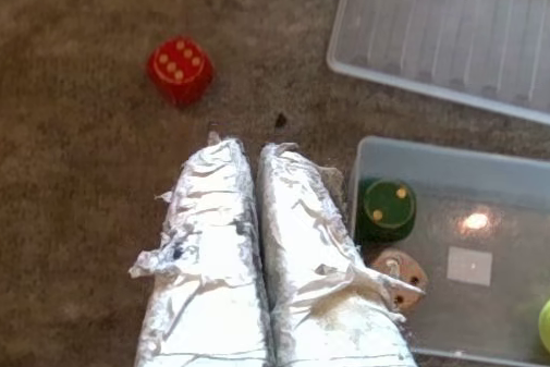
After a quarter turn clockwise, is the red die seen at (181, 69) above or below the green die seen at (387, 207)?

above

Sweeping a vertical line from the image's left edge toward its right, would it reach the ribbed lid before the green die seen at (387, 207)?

no

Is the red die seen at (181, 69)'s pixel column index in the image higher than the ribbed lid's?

no

